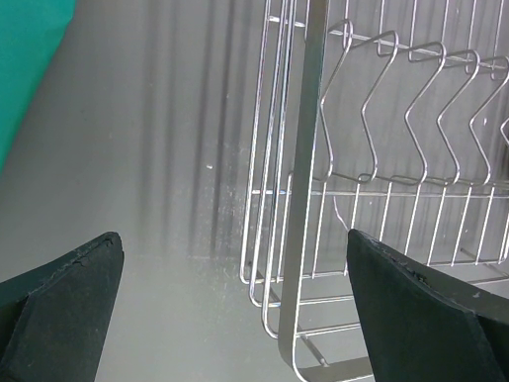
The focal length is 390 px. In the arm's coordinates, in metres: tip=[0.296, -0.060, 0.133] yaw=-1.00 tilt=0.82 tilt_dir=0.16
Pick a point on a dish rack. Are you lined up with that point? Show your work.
Dish rack: pixel (395, 126)
Spot straight below the gripper: (164, 198)
Gap right in the image ≈ 0.195 m
Gap up in the image ≈ 0.048 m
Image right, in the arm's axes = (cos(yaw), sin(yaw)) = (cos(-1.00), sin(-1.00)) = (0.540, -0.841)
Image up, in the arm's axes = (-sin(yaw), cos(yaw)) = (0.841, 0.540)
Move = gap right · image right + gap up · image up = 0.195 · (0.540, -0.841) + 0.048 · (0.841, 0.540) = (0.146, -0.138) m
Goal = tip + move = (0.296, -0.060) + (0.146, -0.138) = (0.442, -0.198) m
Length of the move = √(0.146² + (-0.138)²) = 0.201 m
Lined up (within 0.02 m)? 0.201 ≥ 0.02, so no
